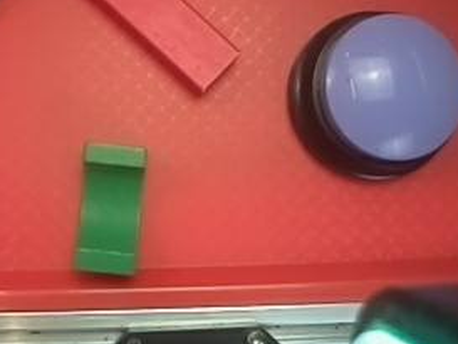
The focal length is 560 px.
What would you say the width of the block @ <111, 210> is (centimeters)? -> 3.0 cm, roughly.
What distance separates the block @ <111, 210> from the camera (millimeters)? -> It's 274 mm away.
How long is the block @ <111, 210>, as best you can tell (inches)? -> around 2.4 in
